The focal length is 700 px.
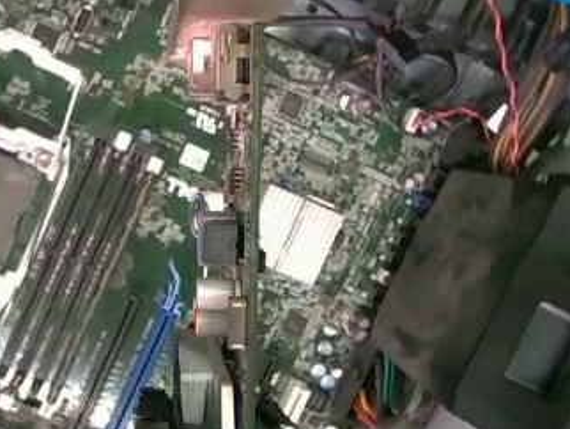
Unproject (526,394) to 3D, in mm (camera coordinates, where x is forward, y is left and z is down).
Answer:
(267, -86, 65)

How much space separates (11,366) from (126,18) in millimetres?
195

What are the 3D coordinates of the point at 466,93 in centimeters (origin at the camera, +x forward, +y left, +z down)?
(38.3, -9.4, -6.4)

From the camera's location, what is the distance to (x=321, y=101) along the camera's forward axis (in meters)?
0.38

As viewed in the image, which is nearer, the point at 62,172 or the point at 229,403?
the point at 229,403

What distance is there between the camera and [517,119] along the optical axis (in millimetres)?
304

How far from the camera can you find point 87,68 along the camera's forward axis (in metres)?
0.35

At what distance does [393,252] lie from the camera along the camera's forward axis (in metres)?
0.39

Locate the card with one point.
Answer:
(225, 302)

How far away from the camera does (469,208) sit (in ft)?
1.09

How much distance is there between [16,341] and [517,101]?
10.60 inches

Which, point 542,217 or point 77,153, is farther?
point 77,153

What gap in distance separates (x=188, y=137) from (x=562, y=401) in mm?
209

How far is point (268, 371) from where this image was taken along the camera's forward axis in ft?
1.27

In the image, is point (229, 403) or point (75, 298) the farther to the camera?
point (75, 298)

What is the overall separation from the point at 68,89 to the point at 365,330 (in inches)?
7.99

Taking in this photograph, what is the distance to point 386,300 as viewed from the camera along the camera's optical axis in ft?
1.20

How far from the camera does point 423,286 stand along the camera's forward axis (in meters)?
0.34
